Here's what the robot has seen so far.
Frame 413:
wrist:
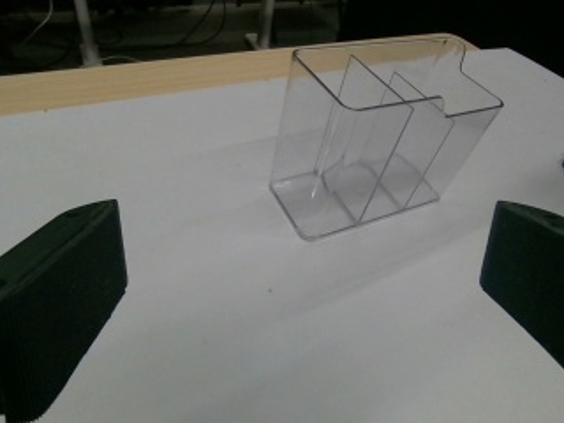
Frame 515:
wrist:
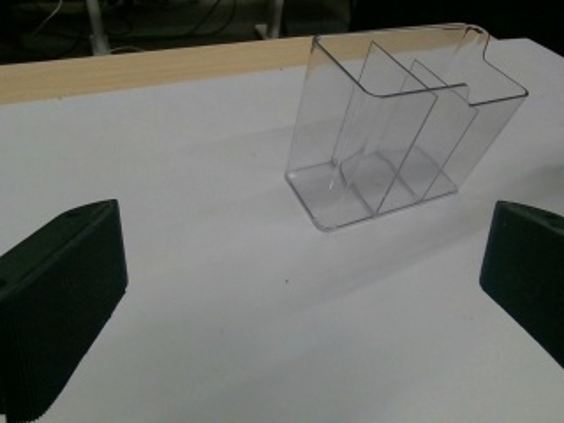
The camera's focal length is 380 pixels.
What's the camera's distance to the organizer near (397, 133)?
Roughly 7.8 in.
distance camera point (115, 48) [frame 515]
Roughly 58.5 in.
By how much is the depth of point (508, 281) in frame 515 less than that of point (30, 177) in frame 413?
6.4 in.
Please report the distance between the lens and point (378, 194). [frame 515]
Roughly 9.5 in.
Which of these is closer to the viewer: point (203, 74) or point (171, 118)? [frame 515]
Point (171, 118).
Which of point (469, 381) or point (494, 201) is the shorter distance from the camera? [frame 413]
Point (469, 381).
